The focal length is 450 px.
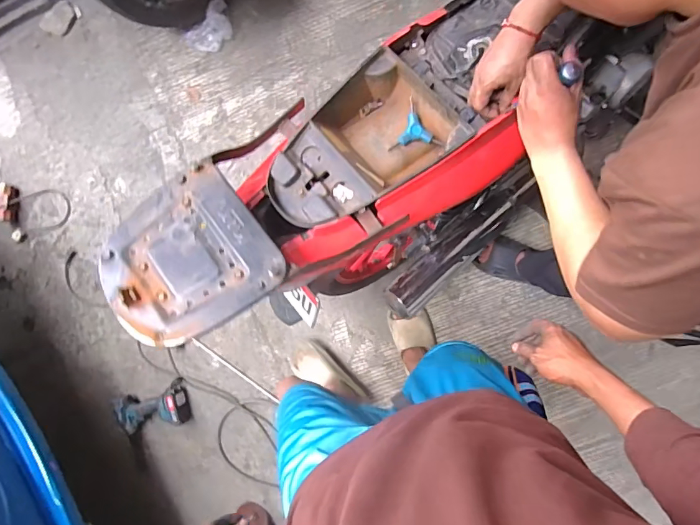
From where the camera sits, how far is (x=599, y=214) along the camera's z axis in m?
0.553

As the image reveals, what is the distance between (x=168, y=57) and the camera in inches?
60.93

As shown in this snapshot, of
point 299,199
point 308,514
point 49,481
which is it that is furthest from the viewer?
point 49,481

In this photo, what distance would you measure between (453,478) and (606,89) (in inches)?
40.57

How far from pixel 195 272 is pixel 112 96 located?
4.392ft

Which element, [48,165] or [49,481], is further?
[48,165]

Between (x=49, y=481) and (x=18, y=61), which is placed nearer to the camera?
(x=49, y=481)

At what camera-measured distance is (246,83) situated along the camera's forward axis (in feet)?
4.969

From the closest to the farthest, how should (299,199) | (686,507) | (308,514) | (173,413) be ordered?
(686,507) → (308,514) → (299,199) → (173,413)

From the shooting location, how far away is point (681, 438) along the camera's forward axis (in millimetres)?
443

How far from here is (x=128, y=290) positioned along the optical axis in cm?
61.6

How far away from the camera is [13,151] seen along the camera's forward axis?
1620mm

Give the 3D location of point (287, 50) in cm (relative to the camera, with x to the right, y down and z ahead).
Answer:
(-20.9, -71.2, 150.9)

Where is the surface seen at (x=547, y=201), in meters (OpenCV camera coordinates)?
(0.263, -0.082, 0.599)

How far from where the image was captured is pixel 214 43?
1.530 m

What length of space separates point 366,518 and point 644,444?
0.987 ft

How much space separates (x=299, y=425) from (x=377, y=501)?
0.336 meters

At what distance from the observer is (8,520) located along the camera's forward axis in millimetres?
1013

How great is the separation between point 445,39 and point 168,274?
617mm

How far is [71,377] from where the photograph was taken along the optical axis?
1.547 m

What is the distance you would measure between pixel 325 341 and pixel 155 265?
2.924 feet

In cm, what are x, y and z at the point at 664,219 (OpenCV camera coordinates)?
(25.6, -3.5, 36.5)

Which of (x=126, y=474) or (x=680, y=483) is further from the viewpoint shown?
(x=126, y=474)
